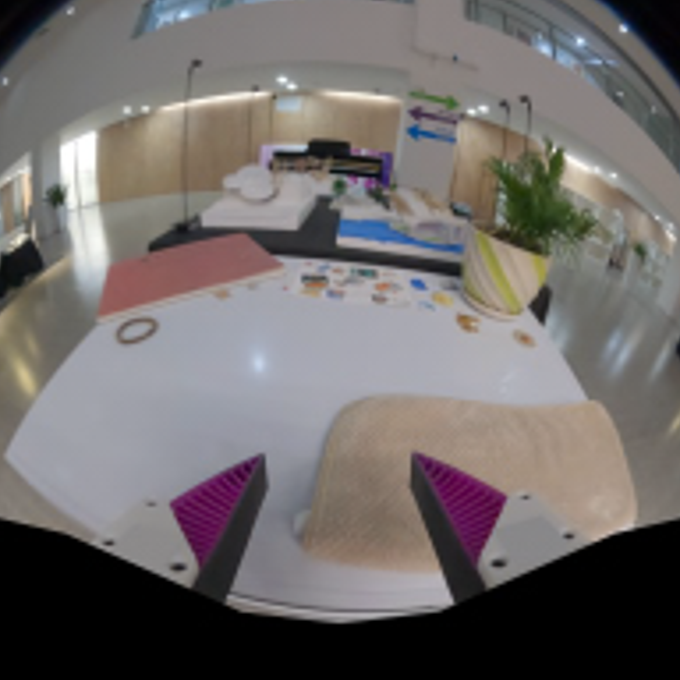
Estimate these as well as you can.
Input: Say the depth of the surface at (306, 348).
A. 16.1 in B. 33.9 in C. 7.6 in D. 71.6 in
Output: A
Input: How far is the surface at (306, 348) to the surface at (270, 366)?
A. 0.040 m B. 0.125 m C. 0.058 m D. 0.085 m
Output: C
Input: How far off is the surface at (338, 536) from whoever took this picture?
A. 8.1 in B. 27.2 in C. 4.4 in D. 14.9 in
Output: A
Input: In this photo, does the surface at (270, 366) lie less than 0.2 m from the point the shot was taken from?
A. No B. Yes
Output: A
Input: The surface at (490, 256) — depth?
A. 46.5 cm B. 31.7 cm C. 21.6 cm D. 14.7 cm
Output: A
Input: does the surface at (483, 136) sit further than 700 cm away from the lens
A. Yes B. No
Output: B
